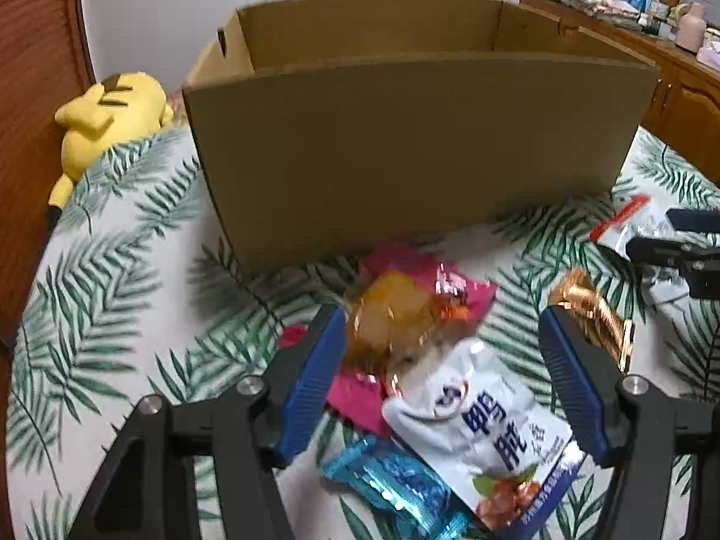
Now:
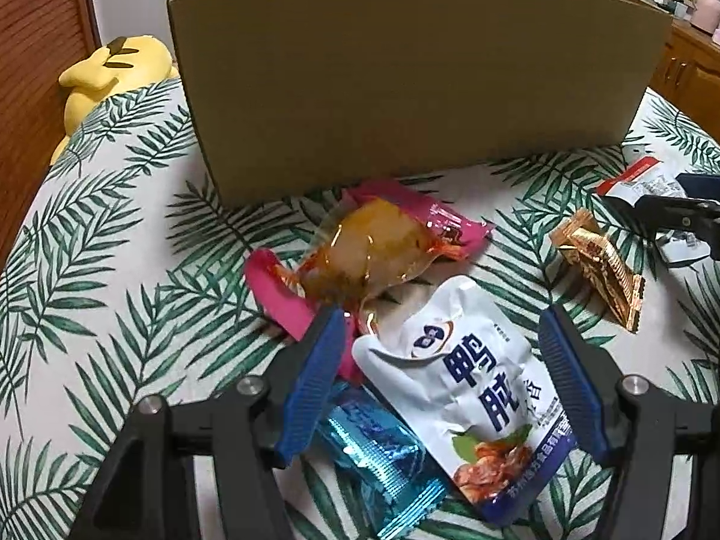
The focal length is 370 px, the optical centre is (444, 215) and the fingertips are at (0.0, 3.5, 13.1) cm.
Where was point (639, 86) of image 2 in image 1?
[627, 138]
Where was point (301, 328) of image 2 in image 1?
[334, 392]
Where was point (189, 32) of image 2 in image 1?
[206, 120]
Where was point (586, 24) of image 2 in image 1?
[577, 92]
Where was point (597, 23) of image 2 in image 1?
[587, 89]
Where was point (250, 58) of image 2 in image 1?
[268, 146]
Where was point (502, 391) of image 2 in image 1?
[512, 437]
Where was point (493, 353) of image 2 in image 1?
[503, 406]
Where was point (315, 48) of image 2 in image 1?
[329, 136]
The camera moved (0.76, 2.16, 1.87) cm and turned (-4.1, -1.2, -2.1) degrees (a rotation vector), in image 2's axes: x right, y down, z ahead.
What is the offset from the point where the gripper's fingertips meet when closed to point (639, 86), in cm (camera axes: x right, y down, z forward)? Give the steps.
In image 1: (627, 138)
Lens distortion: too large to triangulate
Depth: about 24.3 cm
Right of the camera: about 15.0 cm
Down from the camera: about -9.9 cm
From the fingertips = (right, down, depth) - fingertips = (15.0, -9.9, 24.3) - (0.0, 3.5, 13.1) = (15.0, -13.4, 11.2) cm
Would the fingertips close on that exact spot? no
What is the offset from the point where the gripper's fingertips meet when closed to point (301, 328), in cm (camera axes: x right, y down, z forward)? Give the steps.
In image 1: (334, 392)
Lens distortion: large, but it mostly cancels out here
With the camera's turn undone = (334, 392) rotated by (4.1, 1.2, 2.1) degrees = (340, 356)
Shift in x = 340 - 301 = 39 px
Pixels from centre = 340 - 444 = -104 px
Depth = (focal length * move right - pixels from centre * move ahead) / shift = (370 * 0.76 - (-104) * 1.87) / 39 = (281.2 - (-194.48)) / 39 = 475.68 / 39 = 12.2 cm
Right of the camera: about -5.2 cm
Down from the camera: about 4.1 cm
From the fingertips = (right, down, depth) - fingertips = (-5.2, 4.1, 12.2) - (0.0, 3.5, 13.1) = (-5.2, 0.6, -0.9) cm
Would the fingertips close on that exact spot? no
